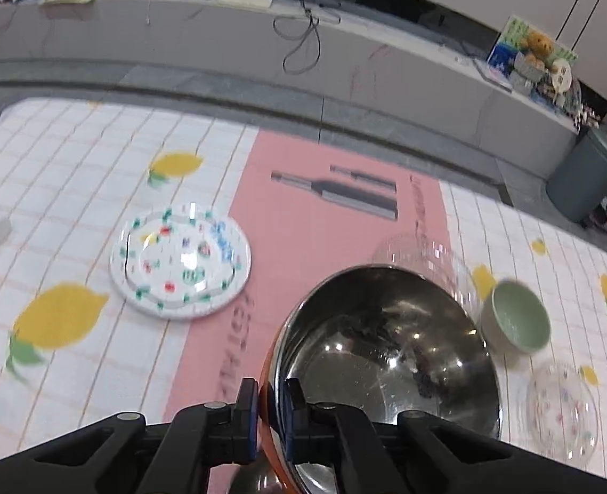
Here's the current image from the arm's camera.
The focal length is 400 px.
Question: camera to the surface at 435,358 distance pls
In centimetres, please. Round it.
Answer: about 20 centimetres

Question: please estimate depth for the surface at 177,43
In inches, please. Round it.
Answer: about 53 inches

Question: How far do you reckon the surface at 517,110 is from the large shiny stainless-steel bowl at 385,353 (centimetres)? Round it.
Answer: about 160 centimetres

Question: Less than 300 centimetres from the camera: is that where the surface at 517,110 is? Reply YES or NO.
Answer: YES

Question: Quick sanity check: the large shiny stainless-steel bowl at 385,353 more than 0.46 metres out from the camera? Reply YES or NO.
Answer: NO

